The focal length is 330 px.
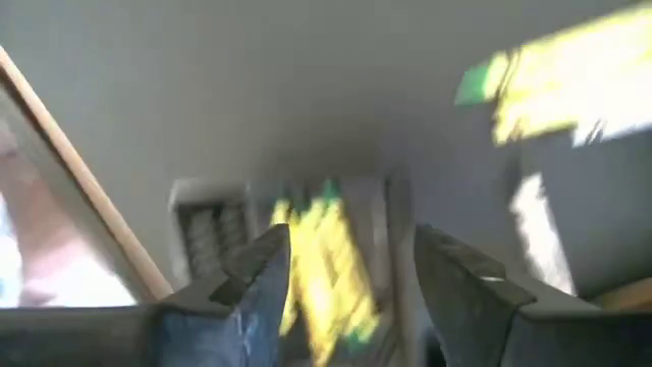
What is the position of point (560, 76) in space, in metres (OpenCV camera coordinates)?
(0.104, -0.047, 0.144)

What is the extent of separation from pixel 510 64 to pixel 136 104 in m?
0.22

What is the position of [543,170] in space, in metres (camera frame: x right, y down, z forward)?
(0.107, -0.006, 0.160)

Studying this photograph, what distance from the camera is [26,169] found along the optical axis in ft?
0.81

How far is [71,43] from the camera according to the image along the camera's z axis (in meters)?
0.21

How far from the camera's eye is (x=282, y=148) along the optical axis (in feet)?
0.63

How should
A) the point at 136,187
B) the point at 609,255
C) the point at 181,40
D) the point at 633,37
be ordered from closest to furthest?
the point at 633,37 < the point at 609,255 < the point at 181,40 < the point at 136,187

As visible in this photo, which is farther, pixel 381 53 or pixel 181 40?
pixel 181 40

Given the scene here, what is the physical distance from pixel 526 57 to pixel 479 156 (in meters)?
0.05

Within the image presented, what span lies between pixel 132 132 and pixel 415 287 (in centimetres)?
20.5

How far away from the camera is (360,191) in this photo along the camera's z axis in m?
0.19

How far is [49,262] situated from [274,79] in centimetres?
24.6

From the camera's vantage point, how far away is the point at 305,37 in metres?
0.17

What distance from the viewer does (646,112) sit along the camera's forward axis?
0.464 feet

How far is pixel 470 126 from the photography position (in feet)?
0.54

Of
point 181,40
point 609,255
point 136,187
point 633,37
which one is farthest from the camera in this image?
point 136,187

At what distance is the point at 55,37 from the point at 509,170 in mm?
288

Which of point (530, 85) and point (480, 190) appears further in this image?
point (480, 190)

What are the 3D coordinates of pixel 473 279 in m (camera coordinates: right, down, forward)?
(0.029, 0.019, 0.064)

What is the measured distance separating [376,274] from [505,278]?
0.14 meters

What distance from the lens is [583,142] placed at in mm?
152

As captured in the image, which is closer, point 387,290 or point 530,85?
point 530,85

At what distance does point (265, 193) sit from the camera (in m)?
0.20
